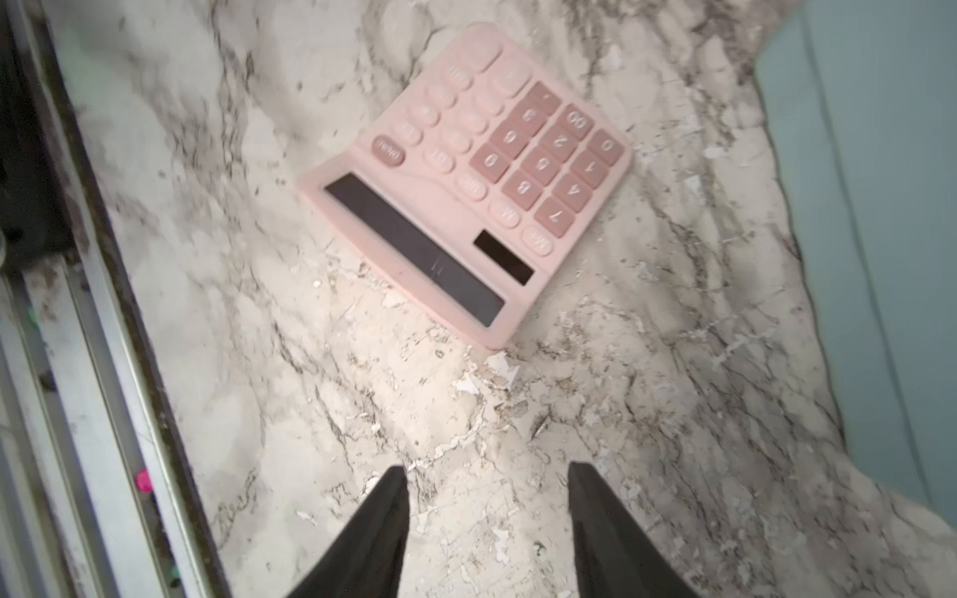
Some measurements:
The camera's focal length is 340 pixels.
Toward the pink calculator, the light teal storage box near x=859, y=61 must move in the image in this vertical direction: down.
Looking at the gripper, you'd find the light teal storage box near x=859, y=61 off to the right in this shot.
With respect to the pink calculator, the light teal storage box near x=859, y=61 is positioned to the right in the frame.
